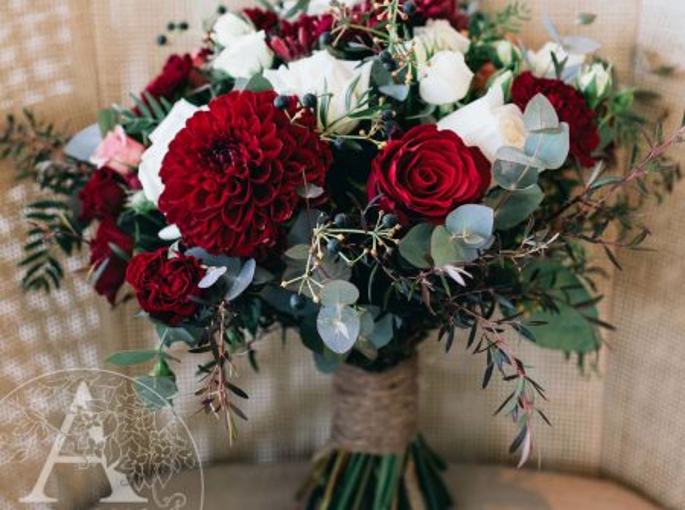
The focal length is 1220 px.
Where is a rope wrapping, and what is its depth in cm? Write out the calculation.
Pixel: (375, 408)
Edge pixels: (343, 448), (416, 357)
Size in pixels = √((416 − 343)² + (448 − 357)²) = 117 px
Actual size ≈ 10.8 cm
Distance = focal length × actual size / size in pixels = 1220 × 10.8 / 117 = 112.6 cm
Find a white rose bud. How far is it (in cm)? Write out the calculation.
Pixel: (326, 84)
Edge pixels: (265, 70), (363, 96)
Size in pixels = √((363 − 265)² + (96 − 70)²) = 101 px
Actual size ≈ 7.8 cm
Distance = focal length × actual size / size in pixels = 1220 × 7.8 / 101 = 94.2 cm
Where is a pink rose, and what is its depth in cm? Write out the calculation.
Pixel: (117, 153)
Edge pixels: (92, 156), (142, 153)
Size in pixels = √((142 − 92)² + (156 − 153)²) = 50 px
Actual size ≈ 4.3 cm
Distance = focal length × actual size / size in pixels = 1220 × 4.3 / 50 = 104.9 cm
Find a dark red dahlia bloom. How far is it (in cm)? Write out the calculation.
Pixel: (241, 172)
Edge pixels: (181, 232), (308, 110)
Size in pixels = √((308 − 181)² + (232 − 110)²) = 176 px
Actual size ≈ 12.6 cm
Distance = focal length × actual size / size in pixels = 1220 × 12.6 / 176 = 87.3 cm
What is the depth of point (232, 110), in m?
0.88
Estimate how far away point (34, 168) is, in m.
1.10
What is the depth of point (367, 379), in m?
1.11
